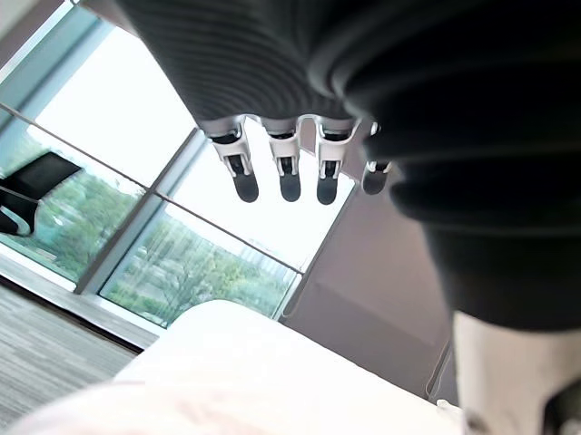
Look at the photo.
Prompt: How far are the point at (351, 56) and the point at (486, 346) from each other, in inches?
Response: About 3.1 inches.

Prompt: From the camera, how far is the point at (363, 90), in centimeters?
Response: Its depth is about 6.1 centimeters.

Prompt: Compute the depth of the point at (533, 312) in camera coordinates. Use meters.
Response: The point at (533, 312) sits about 0.064 meters away.

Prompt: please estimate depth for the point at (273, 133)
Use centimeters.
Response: I'd estimate 13.1 centimeters.

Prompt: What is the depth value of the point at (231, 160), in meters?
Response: It's roughly 0.140 meters from the lens.

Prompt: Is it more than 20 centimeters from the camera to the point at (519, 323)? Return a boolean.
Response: false

